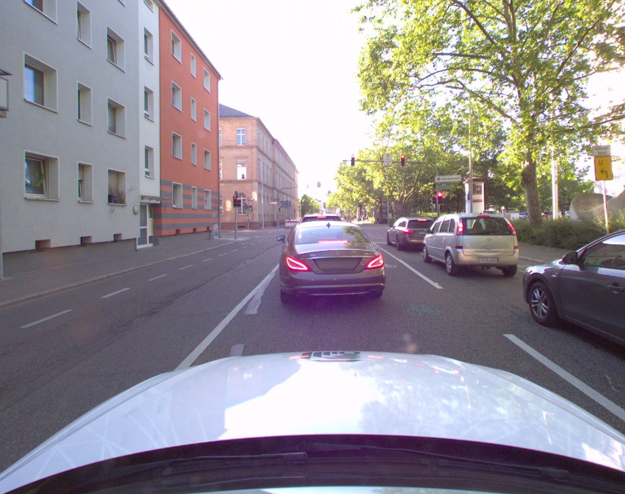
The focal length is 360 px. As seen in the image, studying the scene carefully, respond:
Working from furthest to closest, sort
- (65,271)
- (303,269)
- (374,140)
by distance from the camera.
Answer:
(374,140)
(65,271)
(303,269)

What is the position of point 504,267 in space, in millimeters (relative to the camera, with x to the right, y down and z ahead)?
(4979, 509, 9295)

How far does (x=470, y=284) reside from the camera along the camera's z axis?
26.1ft

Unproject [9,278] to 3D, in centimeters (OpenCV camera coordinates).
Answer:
(-776, 76, 977)

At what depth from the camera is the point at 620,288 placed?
3627mm

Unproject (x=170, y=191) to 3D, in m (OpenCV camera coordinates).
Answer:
(-7.53, -3.00, 19.52)

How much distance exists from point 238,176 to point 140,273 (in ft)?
115

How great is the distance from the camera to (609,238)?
4012 mm

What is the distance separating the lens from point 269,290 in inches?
308

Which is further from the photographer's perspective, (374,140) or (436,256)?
(374,140)

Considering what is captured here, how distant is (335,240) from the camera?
20.9 feet

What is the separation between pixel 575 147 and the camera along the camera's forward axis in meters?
18.6

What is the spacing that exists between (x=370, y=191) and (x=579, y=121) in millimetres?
47252

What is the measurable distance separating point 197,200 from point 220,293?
16980 millimetres

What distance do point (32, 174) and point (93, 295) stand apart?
20.5 ft

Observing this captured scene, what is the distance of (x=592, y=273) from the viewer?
4031mm

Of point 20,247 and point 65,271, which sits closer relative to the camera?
point 20,247

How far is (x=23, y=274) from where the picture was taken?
1039 centimetres

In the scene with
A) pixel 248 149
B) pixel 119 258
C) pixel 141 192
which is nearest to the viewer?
pixel 119 258

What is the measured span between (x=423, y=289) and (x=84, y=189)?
1223cm

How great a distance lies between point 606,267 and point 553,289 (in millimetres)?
904

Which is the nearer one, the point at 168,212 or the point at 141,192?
the point at 141,192

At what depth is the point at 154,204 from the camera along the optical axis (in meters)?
18.5
